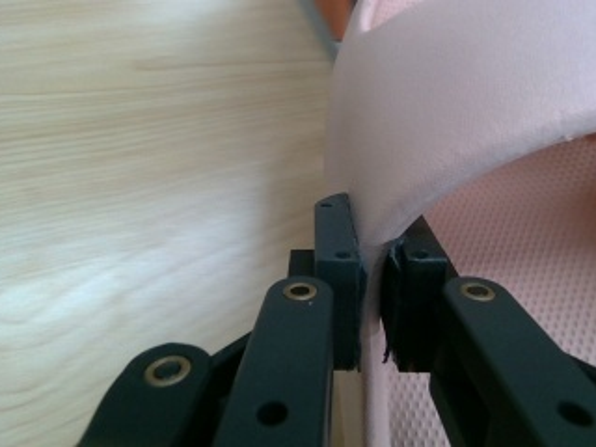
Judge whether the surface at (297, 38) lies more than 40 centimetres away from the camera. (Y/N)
N
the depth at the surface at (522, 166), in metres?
0.186 metres
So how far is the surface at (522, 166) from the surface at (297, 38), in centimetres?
14.7 centimetres
